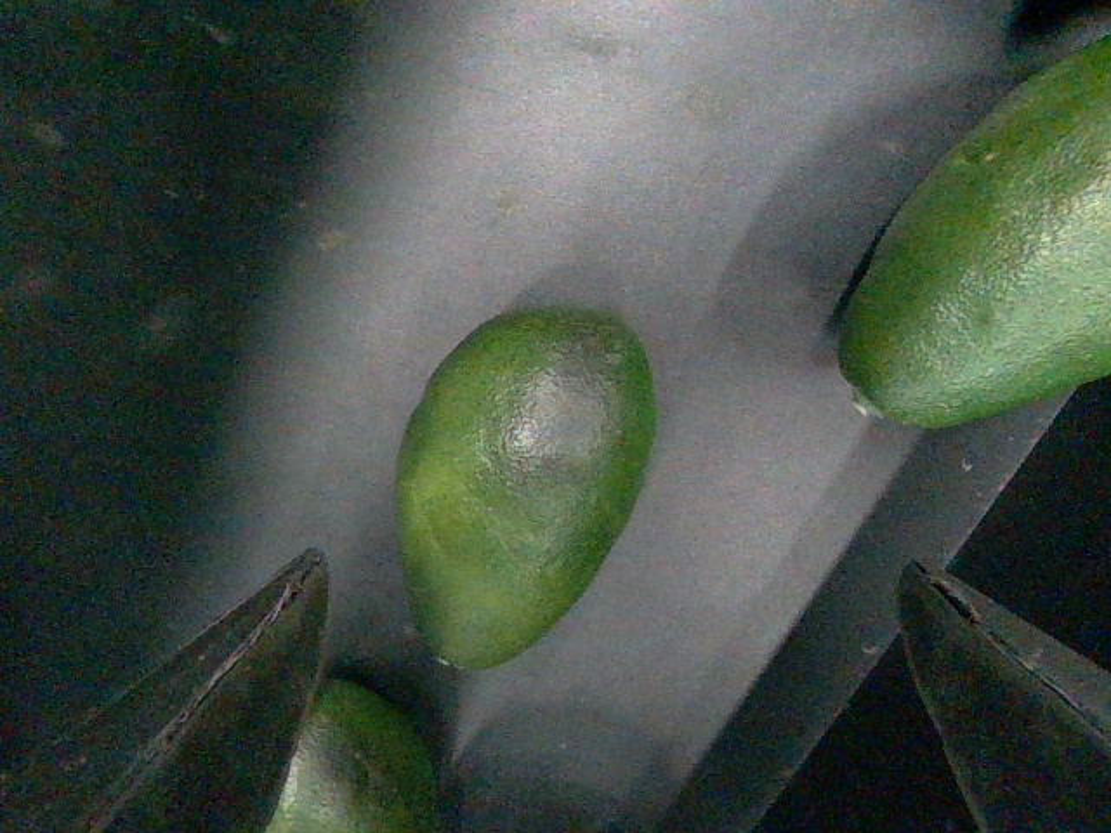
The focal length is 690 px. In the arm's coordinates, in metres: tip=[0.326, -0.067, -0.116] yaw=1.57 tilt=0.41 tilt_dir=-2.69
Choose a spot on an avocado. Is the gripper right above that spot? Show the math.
Avocado: at (526, 479)
Going straight down, the gripper lands at: (633, 495)
Offset right in the picture ≈ -0.021 m
Offset up in the picture ≈ 0.004 m
Picture right, in the arm's axes = (cos(yaw), sin(yaw)) = (cos(1.57), sin(1.57)) = (0.001, 1.000)
Picture up, in the arm's axes = (-sin(yaw), cos(yaw)) = (-1.000, 0.001)
Move = offset right · picture right + offset up · picture up = -0.021 · (0.001, 1.000) + 0.004 · (-1.000, 0.001) = (-0.004, -0.021) m
Goal = tip + move = (0.326, -0.067) + (-0.004, -0.021) = (0.322, -0.088) m
Distance to move = √((-0.004)² + (-0.021)²) = 0.021 m
Lined up (within 0.02 m)? 0.021 ≥ 0.02, so no
